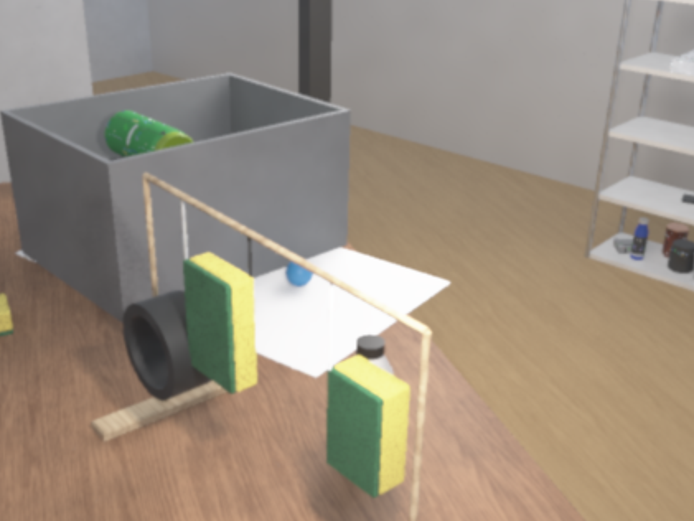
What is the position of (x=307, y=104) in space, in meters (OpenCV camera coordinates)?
(-0.061, -0.242, 1.361)

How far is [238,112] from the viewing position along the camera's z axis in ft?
4.925

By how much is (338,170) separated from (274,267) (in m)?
0.178

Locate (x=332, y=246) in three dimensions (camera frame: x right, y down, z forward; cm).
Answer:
(-2.3, -2.2, 137.2)

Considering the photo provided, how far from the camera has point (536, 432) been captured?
2.076 m

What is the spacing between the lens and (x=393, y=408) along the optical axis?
66.6 cm

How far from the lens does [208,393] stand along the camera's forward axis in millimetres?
988

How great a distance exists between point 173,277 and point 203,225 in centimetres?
8.2

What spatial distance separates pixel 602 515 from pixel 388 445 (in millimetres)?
1304

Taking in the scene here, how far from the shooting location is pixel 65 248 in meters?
1.217

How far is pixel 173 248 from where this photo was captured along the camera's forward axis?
1160 mm

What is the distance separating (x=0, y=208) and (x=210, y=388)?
2.344ft

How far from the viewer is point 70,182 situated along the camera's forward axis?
3.756ft

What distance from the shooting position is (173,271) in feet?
3.846

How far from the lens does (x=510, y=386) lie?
225.9cm

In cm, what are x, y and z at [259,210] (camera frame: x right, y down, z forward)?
(-12.4, -7.1, 124.3)
